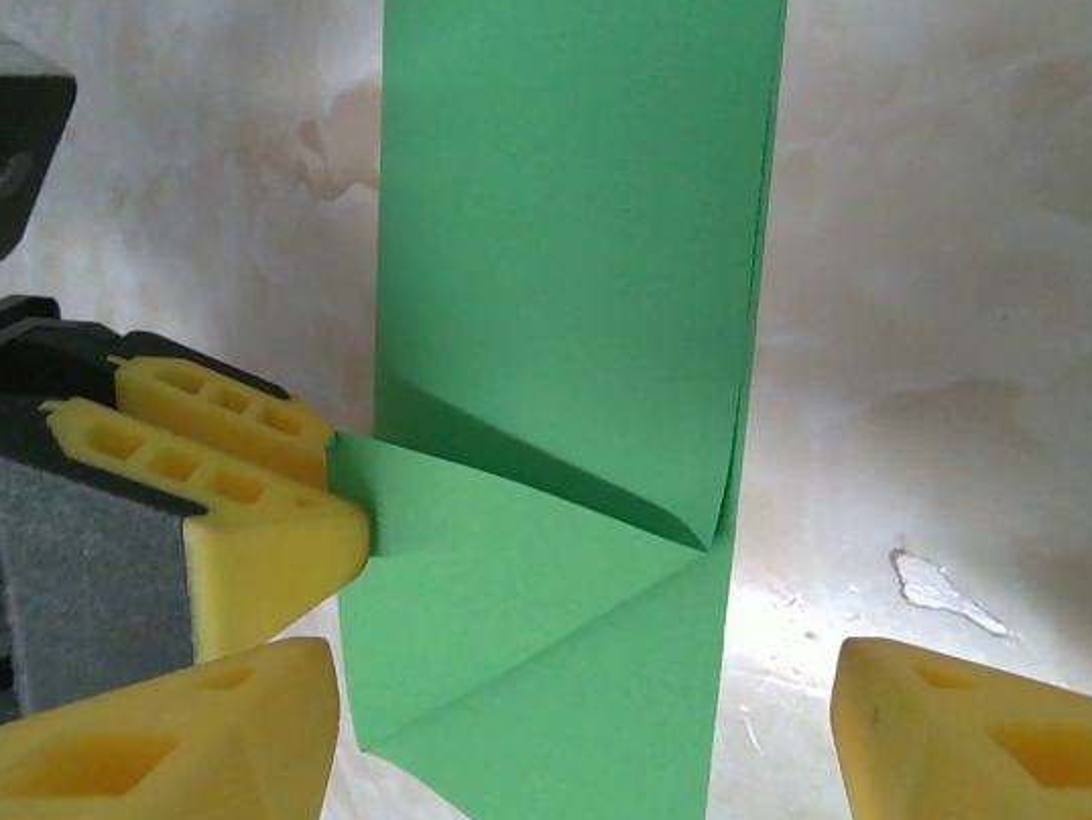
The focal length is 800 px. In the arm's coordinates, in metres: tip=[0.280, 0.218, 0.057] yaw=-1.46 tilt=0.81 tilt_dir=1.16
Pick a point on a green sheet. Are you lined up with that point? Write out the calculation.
Green sheet: pixel (584, 43)
Spot straight below the gripper: (781, 579)
Offset right in the image ≈ -0.038 m
Offset up in the image ≈ 0.091 m
Image right, in the arm's axes = (cos(yaw), sin(yaw)) = (cos(-1.46), sin(-1.46)) = (0.111, -0.994)
Image up, in the arm's axes = (-sin(yaw), cos(yaw)) = (0.994, 0.111)
Move = offset right * image right + offset up * image up = -0.038 * (0.111, -0.994) + 0.091 * (0.994, 0.111) = (0.086, 0.048) m
Target = tip + move = (0.280, 0.218) + (0.086, 0.048) = (0.366, 0.266) m
Length of the move = sqrt(0.086^2 + 0.048^2) = 0.098 m
Lined up (within 0.02 m)? 0.098 >= 0.02, so no
